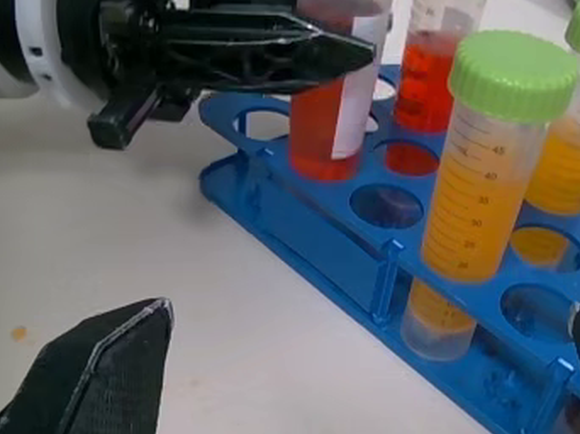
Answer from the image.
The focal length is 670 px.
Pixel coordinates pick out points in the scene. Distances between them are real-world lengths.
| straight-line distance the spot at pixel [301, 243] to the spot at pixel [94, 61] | 10.6cm. |
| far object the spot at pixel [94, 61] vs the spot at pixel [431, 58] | The spot at pixel [431, 58]. |
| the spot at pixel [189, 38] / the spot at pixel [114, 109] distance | 3.5cm. |
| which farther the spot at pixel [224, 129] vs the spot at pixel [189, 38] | The spot at pixel [224, 129]. |
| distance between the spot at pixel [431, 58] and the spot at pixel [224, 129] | 9.2cm. |
